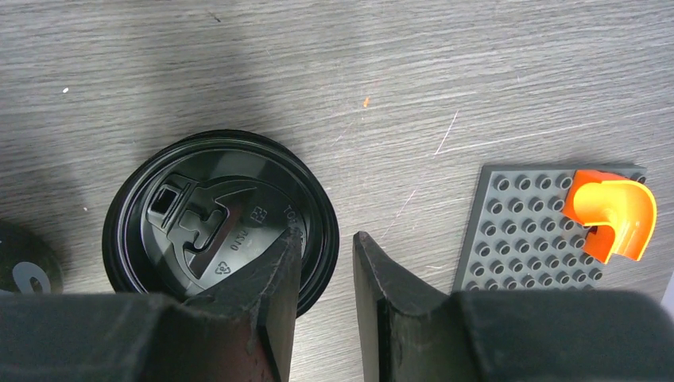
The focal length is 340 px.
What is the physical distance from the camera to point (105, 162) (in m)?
0.165

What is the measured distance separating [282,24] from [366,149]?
7.7 centimetres

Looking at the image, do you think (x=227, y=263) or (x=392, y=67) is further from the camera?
(x=392, y=67)

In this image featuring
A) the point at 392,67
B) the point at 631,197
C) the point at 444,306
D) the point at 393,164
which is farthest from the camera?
the point at 631,197

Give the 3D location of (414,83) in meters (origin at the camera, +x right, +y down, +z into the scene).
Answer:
(0.044, -0.060, 0.185)

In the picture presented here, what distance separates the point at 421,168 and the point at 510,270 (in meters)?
0.110

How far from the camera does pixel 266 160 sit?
14.4cm

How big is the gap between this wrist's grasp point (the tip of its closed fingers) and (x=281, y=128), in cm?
6.5

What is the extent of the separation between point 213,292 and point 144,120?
118 millimetres

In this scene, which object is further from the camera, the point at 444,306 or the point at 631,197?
the point at 631,197

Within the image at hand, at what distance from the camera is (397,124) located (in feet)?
0.631

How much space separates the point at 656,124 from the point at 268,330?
0.299 metres

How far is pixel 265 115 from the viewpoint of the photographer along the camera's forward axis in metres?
0.174

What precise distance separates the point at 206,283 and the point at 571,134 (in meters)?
0.237

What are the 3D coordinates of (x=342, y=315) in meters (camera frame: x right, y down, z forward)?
(0.006, 0.084, 0.239)

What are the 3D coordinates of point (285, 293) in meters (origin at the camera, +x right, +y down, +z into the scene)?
(-0.013, 0.028, 0.097)

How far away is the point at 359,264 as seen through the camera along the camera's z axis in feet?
0.353

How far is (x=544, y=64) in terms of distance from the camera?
19.8 centimetres

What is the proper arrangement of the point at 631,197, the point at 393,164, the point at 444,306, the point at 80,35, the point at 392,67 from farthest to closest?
1. the point at 631,197
2. the point at 393,164
3. the point at 392,67
4. the point at 80,35
5. the point at 444,306

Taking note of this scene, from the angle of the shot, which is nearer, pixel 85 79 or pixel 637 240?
pixel 85 79

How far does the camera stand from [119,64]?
0.495ft

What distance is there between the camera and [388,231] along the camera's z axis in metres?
0.220

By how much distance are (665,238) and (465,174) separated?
0.715 ft

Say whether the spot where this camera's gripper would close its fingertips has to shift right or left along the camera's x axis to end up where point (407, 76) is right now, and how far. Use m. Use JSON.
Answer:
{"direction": "right", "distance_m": 0.043}

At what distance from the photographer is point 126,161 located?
167mm

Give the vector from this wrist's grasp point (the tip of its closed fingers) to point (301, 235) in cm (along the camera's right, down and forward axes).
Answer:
(-1.1, 0.0, 0.3)

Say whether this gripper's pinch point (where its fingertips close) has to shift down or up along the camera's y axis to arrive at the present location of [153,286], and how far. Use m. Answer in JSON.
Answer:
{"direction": "down", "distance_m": 0.020}
